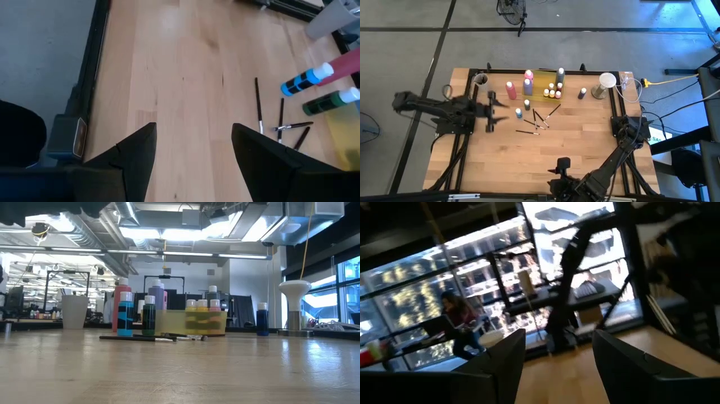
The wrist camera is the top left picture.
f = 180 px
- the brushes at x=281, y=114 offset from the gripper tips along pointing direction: 265 mm
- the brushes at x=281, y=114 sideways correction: Right by 212 mm
